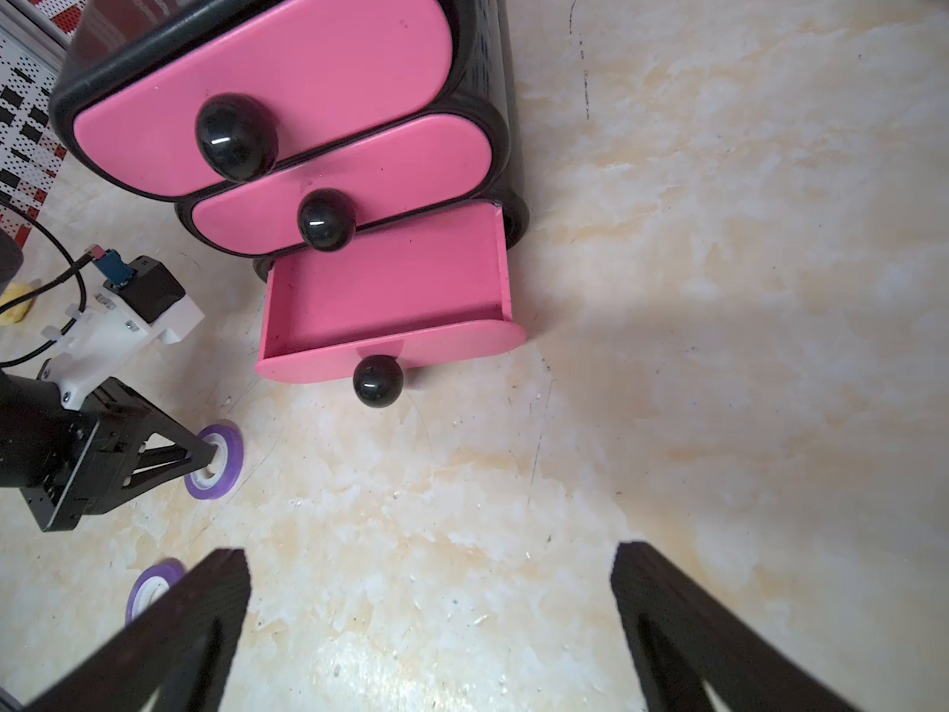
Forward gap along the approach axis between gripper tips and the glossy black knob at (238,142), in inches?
4.5 inches
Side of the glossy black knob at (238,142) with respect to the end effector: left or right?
left
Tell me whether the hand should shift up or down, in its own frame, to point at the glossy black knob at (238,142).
up
